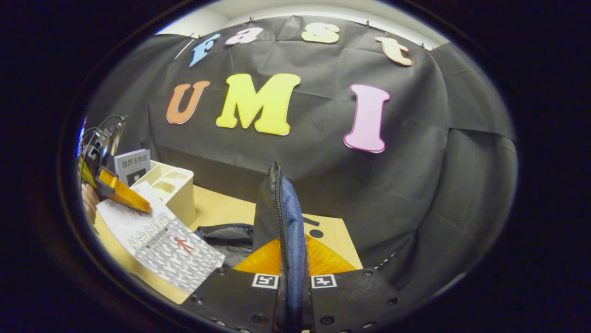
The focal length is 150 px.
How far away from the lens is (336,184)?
58.9cm

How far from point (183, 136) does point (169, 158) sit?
0.198 meters

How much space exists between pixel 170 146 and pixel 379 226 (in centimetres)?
121.5

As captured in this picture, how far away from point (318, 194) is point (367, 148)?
0.287 meters

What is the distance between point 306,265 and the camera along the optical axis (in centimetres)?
8.2

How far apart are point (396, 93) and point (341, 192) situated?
21.52 inches

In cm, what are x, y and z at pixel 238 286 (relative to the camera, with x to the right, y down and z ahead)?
(-2.6, 5.9, 5.2)

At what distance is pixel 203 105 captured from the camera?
1.935 feet

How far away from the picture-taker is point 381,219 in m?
0.582

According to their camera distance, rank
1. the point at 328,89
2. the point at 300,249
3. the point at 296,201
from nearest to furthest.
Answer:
the point at 300,249 → the point at 296,201 → the point at 328,89

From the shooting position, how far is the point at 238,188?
672mm

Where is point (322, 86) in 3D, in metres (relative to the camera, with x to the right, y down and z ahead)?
(0.127, -0.426, 0.495)

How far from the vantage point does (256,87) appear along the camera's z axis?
53.5 centimetres

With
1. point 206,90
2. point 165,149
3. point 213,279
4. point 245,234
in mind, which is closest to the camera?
point 213,279

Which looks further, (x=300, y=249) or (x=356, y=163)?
(x=356, y=163)

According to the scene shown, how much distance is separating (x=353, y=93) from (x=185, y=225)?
81.9 centimetres

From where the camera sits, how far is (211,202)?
2.033ft

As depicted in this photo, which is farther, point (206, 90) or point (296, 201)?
point (206, 90)

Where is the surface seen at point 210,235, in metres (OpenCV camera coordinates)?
(-0.210, 0.163, 0.327)

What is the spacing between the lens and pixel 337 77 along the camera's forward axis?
1.551 ft

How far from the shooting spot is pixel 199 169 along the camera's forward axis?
26.52 inches

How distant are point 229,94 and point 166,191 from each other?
54.6 centimetres

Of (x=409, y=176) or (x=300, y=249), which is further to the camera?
(x=409, y=176)
